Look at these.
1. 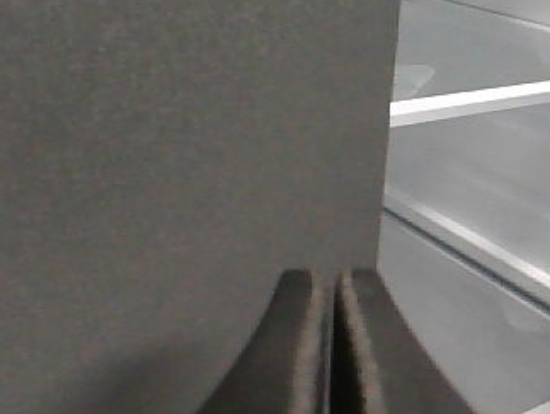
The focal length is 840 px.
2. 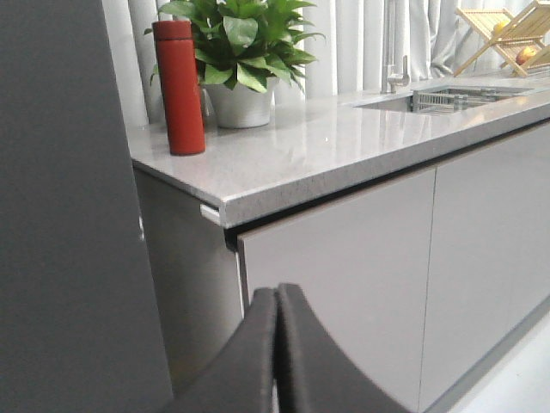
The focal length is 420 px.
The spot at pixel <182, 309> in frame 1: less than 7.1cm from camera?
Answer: no
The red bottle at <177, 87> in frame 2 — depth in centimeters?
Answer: about 76.5cm
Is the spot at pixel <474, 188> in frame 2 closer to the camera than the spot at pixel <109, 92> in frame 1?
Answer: no
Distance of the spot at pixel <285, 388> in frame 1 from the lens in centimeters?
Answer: about 8.5cm
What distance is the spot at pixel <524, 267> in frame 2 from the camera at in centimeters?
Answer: about 140.6cm
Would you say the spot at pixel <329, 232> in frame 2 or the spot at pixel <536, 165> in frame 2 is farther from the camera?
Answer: the spot at pixel <536, 165> in frame 2
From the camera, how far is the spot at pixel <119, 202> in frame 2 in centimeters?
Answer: about 47.3cm
